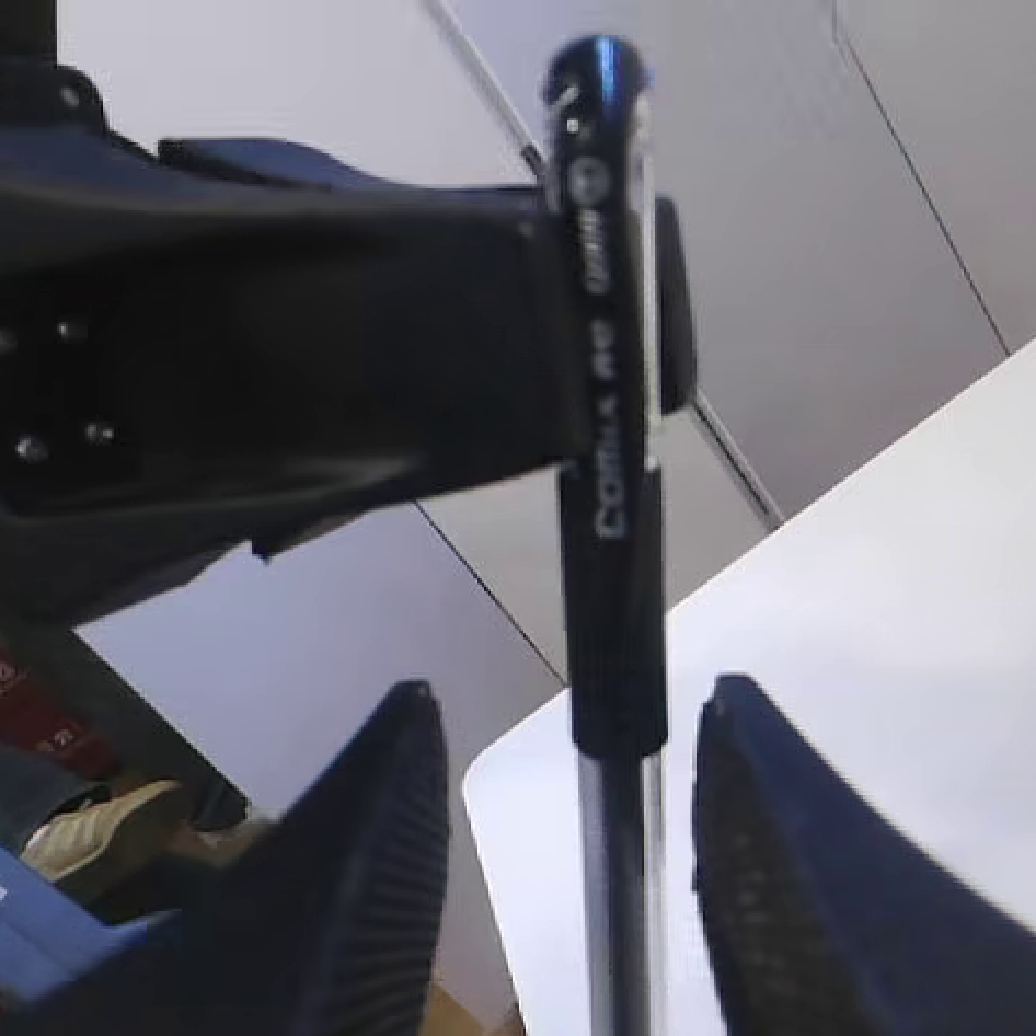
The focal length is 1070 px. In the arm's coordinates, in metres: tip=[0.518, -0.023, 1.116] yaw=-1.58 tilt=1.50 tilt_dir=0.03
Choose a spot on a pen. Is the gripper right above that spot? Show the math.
Pen: at (609, 439)
Where the gripper would land: (561, 709)
Offset right in the image: about 0.023 m
Offset up in the image: about -0.013 m, ignoring height (the point only appears above the landing spot because of the viewpoint)
Image right, in the arm's axes = (cos(yaw), sin(yaw)) = (cos(-1.58), sin(-1.58)) = (-0.009, -1.000)
Image up, in the arm's axes = (-sin(yaw), cos(yaw)) = (1.000, -0.009)
Move = offset right * image right + offset up * image up = 0.023 * (-0.009, -1.000) + (-0.013) * (1.000, -0.009) = (-0.013, -0.023) m
New position = tip + move = (0.518, -0.023) + (-0.013, -0.023) = (0.505, -0.046) m
Length of the move = sqrt((-0.013)^2 + (-0.023)^2) = 0.026 m
Lined up (within 0.02 m)? 0.026 >= 0.02, so no
